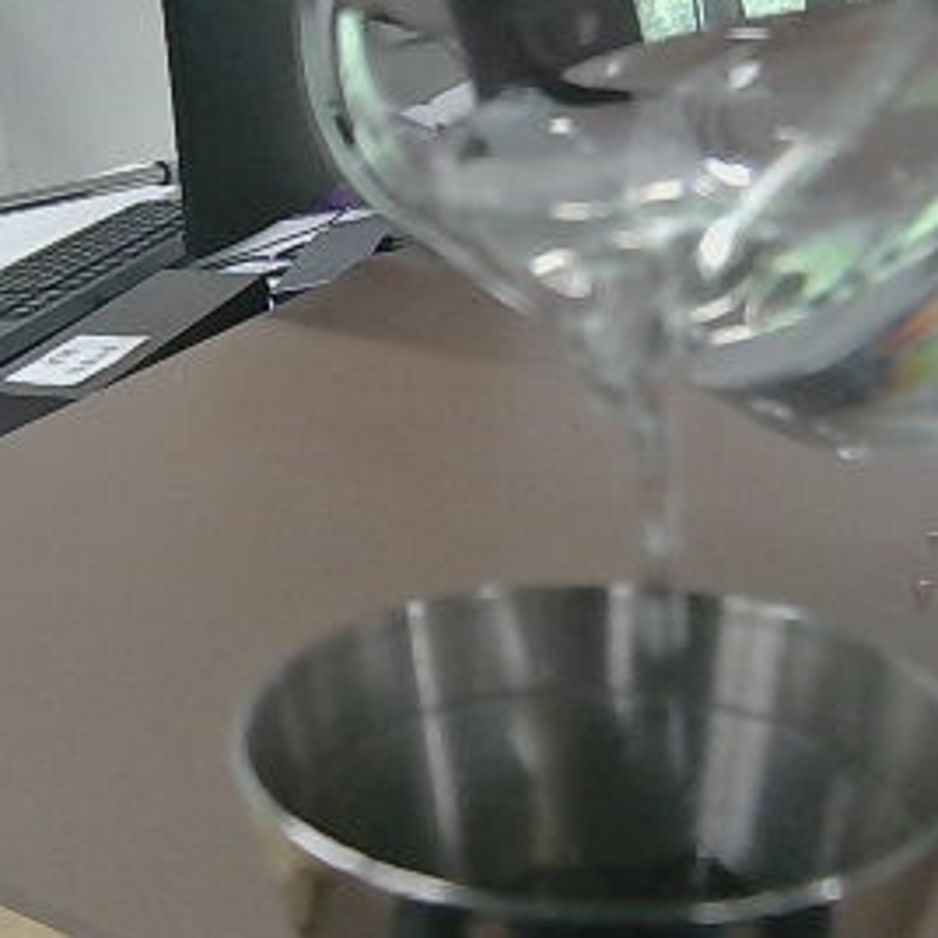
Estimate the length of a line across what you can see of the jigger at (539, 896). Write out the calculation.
Actual size ≈ 3.8 cm
Edges: (288, 896), (925, 896)
Size in the image = 925 - 288 = 637 px
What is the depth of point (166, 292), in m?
1.085
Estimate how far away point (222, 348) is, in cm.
85.1
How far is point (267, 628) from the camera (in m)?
0.564
